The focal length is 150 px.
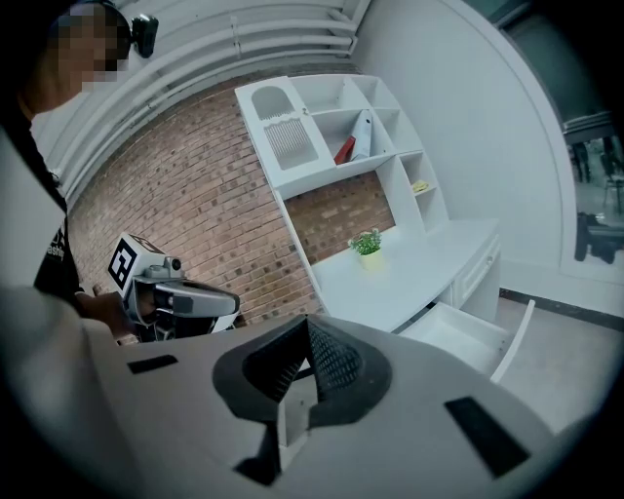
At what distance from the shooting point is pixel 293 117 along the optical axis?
0.573 metres

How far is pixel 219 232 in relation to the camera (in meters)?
0.854

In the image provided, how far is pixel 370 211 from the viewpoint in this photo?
100.4cm

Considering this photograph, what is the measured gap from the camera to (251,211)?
882 mm

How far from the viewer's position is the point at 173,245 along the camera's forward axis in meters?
0.796

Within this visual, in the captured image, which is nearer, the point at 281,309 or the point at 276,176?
the point at 276,176

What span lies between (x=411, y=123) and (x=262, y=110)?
104.4 centimetres

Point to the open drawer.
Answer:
(468,336)

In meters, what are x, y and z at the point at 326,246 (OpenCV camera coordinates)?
(0.110, 0.011, 0.967)

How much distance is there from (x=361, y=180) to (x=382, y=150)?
269 mm

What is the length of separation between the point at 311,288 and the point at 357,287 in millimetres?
455

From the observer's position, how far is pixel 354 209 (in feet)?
3.229

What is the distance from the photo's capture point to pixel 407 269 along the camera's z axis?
1.711 feet

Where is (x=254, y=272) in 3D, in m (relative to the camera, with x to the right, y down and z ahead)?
(-0.350, 0.180, 0.903)

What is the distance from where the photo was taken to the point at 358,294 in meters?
0.519

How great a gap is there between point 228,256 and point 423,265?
3.398 feet

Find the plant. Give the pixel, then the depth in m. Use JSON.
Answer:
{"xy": [368, 245], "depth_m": 0.669}

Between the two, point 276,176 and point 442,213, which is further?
point 442,213

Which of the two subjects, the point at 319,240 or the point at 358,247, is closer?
the point at 358,247
